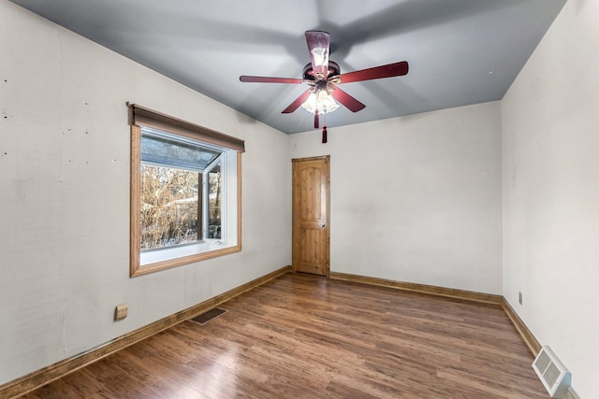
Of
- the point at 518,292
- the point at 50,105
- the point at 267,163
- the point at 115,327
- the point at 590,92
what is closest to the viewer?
the point at 590,92

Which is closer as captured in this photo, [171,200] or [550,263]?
[550,263]

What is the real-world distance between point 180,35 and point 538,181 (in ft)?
10.7

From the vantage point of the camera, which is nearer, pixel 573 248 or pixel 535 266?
pixel 573 248

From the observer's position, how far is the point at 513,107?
8.88 feet

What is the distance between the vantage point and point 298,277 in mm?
4312

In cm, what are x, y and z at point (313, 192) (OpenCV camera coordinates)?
(25, -14, 451)

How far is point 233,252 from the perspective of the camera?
339 cm

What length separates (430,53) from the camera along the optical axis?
2150 millimetres

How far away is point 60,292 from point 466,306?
4.14 meters

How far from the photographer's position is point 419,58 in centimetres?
223

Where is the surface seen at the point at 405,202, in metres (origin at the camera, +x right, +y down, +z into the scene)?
(1.63, 0.04, 3.71)

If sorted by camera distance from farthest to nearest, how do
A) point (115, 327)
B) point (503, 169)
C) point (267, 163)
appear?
point (267, 163)
point (503, 169)
point (115, 327)

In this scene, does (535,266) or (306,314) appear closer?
(535,266)

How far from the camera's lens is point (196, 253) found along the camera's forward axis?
9.66ft

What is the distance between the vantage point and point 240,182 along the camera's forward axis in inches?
139

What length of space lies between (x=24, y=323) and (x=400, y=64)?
3.11 m

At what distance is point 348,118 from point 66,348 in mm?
4007

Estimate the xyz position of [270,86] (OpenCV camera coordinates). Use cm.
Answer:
(-32, -127, 271)

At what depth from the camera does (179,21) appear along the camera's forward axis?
1775 mm

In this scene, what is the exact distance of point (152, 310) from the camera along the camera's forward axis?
241 centimetres

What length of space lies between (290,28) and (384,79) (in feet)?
4.00

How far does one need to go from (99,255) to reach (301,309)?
2.14m
